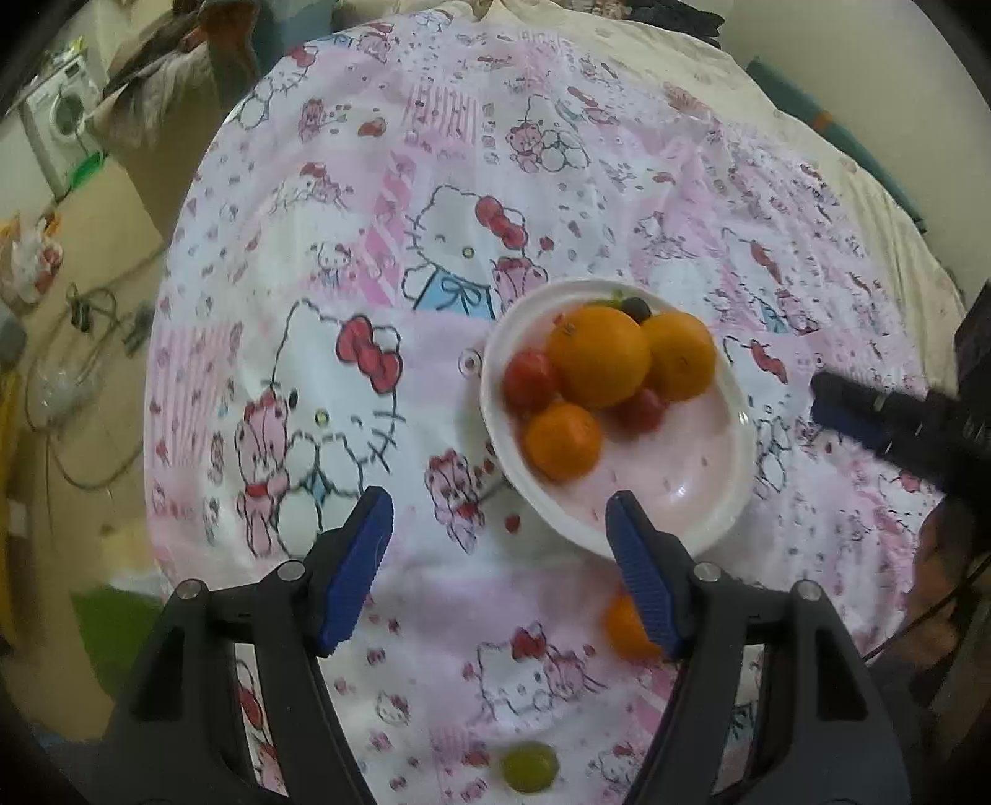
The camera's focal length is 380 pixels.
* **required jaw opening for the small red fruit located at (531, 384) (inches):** 1
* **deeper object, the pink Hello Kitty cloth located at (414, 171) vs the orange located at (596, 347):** pink Hello Kitty cloth
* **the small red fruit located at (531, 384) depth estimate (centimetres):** 20
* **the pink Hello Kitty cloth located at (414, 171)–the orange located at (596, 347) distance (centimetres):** 22
